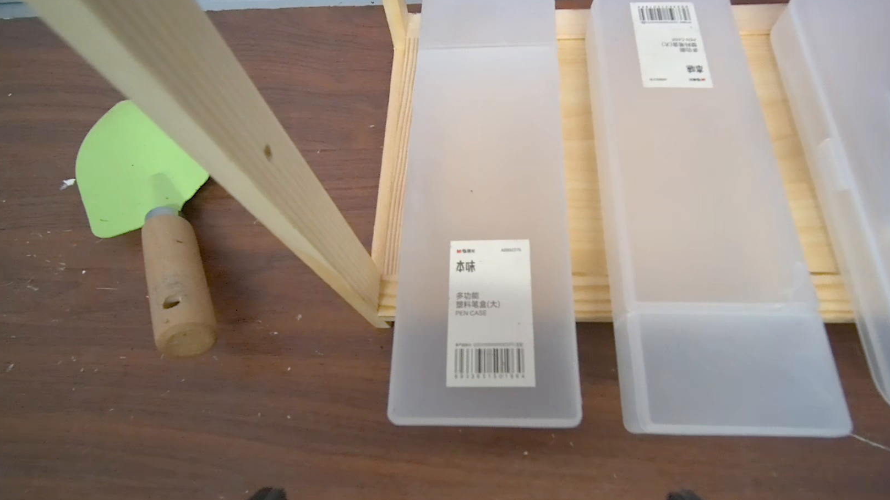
Operator: To get my fingers lined up with the barcode label at pixel 652,11, which way and how far do I move sideways? Answer in millimeters. Use signs: + is left.
Robot: -90
Operator: After going 69 millimetres forward, am I still short of the green spatula?
Robot: yes
Operator: In the eye-in-hand camera, how far vertically is the white paper label at pixel 491,295 from the gripper's approach line? Answer in millimeters. Count up as positive.
Robot: +18
Operator: wrist camera vertical offset from the tool axis to the green spatula
Answer in millimeters. Use signs: + is up.
Robot: +41
Operator: Tell me the along-axis distance from the gripper's tips to the barcode label at pixel 652,11. Answer in millimeters.
Robot: 169
Operator: Does the TCP fall short of the white paper label at pixel 491,295 after 100 millimetres along its heading?
Robot: no
Operator: The white paper label at pixel 491,295, left or right of the fingertips, and how much? Answer in millimeters. Count left as positive.
Robot: -5
Operator: Does the green spatula lie left or right of the jaws?
Robot: left
